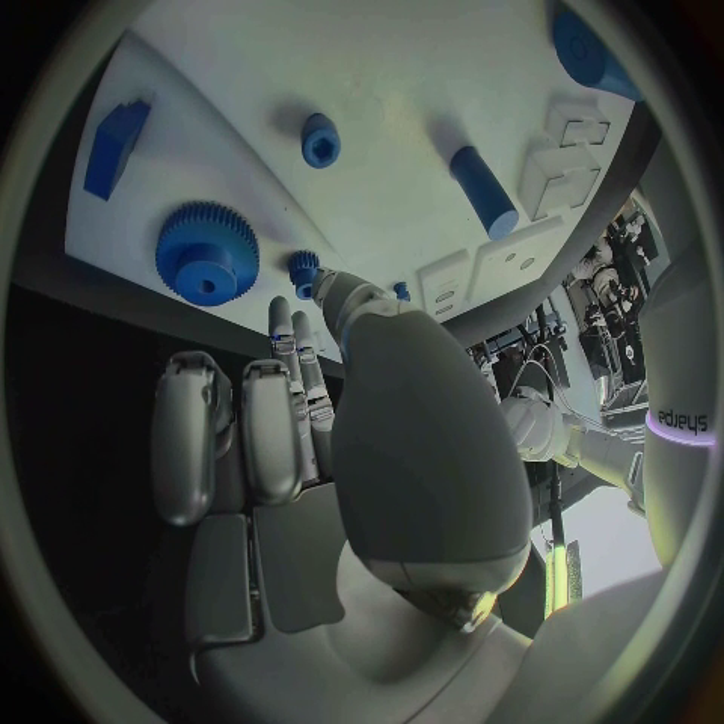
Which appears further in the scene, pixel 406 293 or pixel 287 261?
pixel 406 293

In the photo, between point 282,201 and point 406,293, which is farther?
point 406,293

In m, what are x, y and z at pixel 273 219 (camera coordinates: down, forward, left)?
(-0.066, 0.101, 0.048)

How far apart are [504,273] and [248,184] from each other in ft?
0.937

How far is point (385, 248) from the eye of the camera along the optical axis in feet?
0.461

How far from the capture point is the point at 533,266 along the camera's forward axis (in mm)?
218

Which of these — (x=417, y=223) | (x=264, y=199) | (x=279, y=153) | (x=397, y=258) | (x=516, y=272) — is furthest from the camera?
(x=516, y=272)

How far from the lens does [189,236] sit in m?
0.073

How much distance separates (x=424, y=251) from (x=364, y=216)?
0.077 meters

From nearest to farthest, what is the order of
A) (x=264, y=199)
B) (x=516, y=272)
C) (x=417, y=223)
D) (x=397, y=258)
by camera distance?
(x=264, y=199) < (x=417, y=223) < (x=397, y=258) < (x=516, y=272)

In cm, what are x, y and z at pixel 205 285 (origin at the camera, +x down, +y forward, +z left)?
(-3.6, 9.6, 8.9)

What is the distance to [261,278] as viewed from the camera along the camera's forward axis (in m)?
0.136

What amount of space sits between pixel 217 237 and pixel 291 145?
5.3 cm

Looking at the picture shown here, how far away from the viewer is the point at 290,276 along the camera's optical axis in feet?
0.438

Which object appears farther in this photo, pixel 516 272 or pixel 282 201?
pixel 516 272

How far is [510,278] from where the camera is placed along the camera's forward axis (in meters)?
0.234

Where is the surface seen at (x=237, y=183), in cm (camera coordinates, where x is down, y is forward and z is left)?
(-7.0, 7.5, 5.9)

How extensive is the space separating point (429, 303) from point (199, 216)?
0.236 metres

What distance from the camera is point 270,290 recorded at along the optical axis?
151 mm

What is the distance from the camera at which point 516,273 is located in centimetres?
22.7

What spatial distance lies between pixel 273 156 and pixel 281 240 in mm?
55

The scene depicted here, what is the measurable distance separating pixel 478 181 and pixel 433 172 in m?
0.025

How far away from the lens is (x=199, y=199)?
0.234ft
